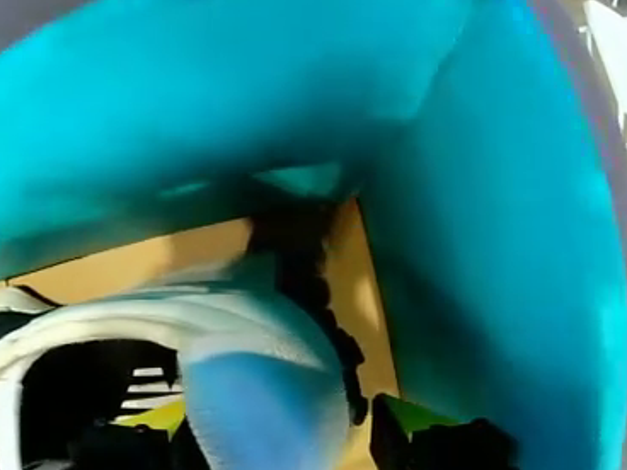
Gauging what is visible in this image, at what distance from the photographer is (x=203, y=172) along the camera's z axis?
102 mm

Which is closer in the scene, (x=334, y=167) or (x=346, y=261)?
(x=334, y=167)

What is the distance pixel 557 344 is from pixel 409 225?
0.069 m

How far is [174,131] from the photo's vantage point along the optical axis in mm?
75

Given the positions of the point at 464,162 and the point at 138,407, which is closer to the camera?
the point at 464,162

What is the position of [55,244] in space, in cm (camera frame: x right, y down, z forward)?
(-11.0, 0.2, 12.6)

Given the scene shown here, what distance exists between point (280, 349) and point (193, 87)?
5.5cm

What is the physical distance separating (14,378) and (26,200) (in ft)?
0.169

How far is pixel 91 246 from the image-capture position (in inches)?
5.78

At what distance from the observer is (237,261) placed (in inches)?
6.32

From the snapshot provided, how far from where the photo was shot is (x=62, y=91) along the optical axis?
0.047m

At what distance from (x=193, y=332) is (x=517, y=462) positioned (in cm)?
8.3

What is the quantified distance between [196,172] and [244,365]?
0.201 ft

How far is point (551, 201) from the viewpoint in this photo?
0.047m

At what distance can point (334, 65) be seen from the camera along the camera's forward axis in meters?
0.064

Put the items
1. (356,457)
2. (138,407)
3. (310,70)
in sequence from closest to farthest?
(310,70)
(138,407)
(356,457)

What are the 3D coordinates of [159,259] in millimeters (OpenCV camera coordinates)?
(-76, 11, 166)

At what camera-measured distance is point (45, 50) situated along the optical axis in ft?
0.126

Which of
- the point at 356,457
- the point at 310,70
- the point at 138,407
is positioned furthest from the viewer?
the point at 356,457

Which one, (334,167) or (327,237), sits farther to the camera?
(327,237)

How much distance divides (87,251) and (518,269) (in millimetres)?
179

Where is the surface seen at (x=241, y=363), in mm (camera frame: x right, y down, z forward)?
(-13, 23, 62)

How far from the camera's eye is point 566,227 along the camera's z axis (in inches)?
1.77
